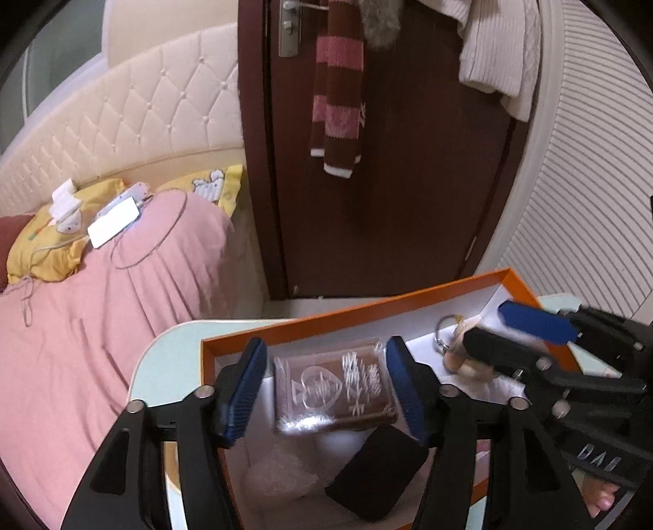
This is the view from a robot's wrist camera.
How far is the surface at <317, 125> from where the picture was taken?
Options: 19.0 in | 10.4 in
19.0 in
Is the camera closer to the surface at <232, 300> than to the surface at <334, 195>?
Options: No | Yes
Yes
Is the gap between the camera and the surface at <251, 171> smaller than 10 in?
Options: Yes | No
No
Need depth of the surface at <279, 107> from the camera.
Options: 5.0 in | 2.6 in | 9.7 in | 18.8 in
18.8 in
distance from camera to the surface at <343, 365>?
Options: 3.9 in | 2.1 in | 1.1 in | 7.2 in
3.9 in
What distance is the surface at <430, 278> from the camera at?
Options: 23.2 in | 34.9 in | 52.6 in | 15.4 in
34.9 in
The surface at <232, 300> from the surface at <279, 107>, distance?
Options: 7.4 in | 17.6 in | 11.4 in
17.6 in
